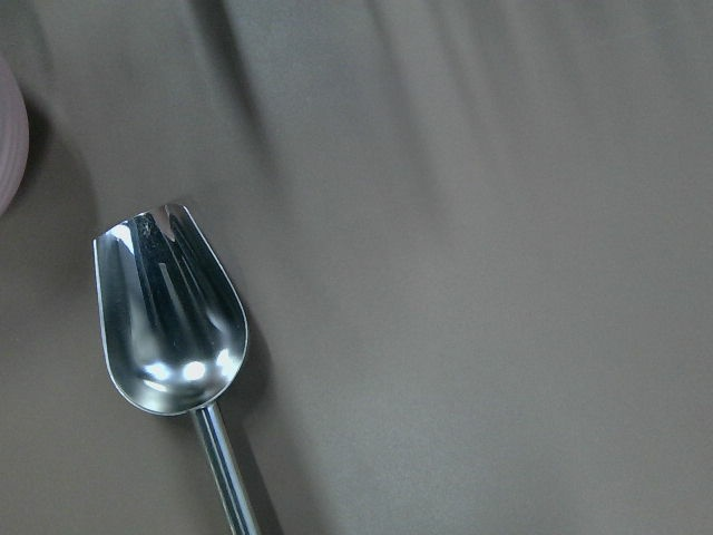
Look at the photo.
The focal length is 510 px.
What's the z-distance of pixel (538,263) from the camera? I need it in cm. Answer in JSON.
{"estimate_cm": 38.1}
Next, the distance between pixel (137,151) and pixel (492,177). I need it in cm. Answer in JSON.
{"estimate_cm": 26.4}
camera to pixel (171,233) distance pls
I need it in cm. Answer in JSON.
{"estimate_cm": 36.1}
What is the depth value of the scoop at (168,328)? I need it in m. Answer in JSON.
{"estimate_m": 0.350}
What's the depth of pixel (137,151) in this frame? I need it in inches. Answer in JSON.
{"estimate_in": 15.0}
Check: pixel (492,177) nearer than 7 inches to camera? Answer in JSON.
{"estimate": false}
